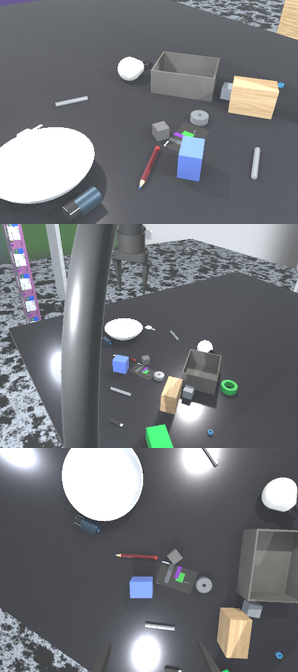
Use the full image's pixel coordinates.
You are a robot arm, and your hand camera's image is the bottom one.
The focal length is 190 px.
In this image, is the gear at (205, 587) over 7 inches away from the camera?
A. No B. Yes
B.
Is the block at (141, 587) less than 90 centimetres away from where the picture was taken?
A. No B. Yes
B.
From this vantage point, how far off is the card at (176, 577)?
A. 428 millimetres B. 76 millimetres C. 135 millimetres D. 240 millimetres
A.
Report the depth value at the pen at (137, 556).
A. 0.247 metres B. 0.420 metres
B.
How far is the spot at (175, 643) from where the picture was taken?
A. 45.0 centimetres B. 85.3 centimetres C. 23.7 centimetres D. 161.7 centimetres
A.
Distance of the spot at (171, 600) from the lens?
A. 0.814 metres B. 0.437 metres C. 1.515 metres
B.
